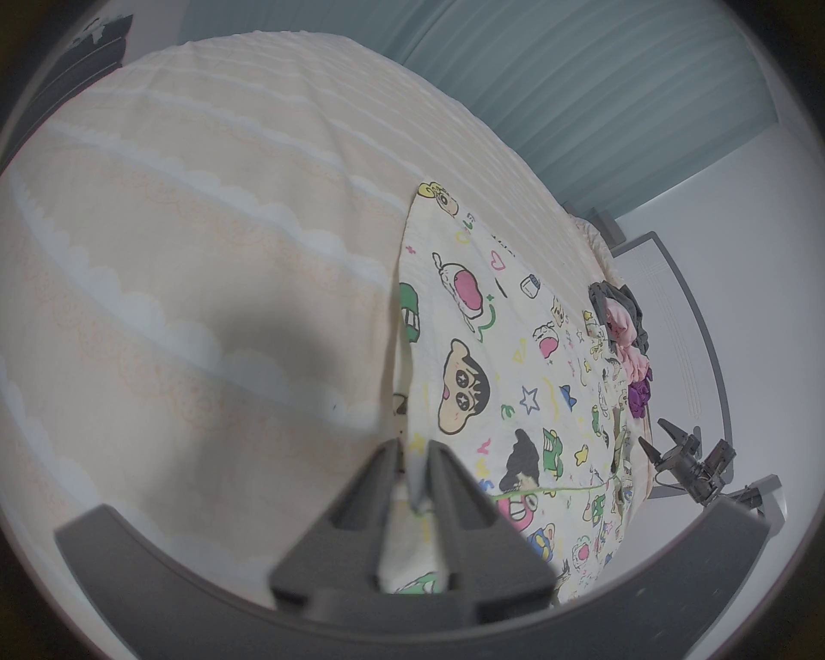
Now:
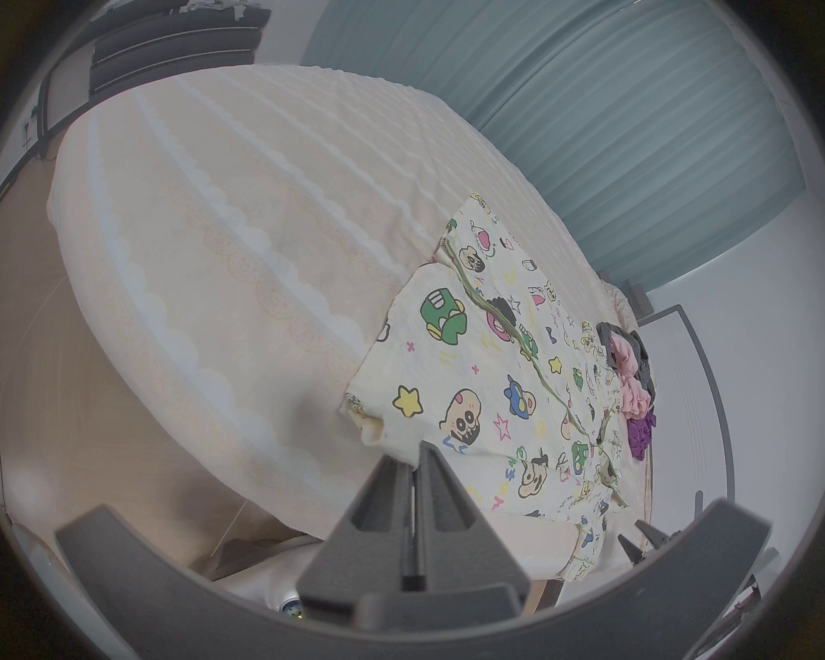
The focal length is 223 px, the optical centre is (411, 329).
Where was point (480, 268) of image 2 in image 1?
[475, 403]
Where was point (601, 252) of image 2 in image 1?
[563, 183]
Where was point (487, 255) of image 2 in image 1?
[478, 339]
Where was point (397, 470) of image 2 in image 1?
on the gripper
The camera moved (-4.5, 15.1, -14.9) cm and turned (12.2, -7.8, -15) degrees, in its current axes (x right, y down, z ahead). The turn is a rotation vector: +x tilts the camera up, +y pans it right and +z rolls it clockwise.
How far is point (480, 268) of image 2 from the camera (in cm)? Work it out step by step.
In image 1: (475, 403)
Lens distortion: small
Without the rotation = (475, 403) rotated by (-12.2, 7.8, 15) degrees = (486, 487)
Parallax in y = 487 − 268 = 219 px
Pixels from centre = 487 − 329 = 158 px
Depth = (focal length × move down − pixels from centre × move ahead) ÷ parallax = (223 × 15.1 − 158 × (-14.9)) ÷ 219 = (3367.3 − (-2354.2)) ÷ 219 = 5721.5 ÷ 219 = 26.1 cm
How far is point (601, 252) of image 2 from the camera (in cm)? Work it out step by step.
In image 1: (563, 183)
Lens distortion: too large to triangulate
Depth ≈ 125.2 cm
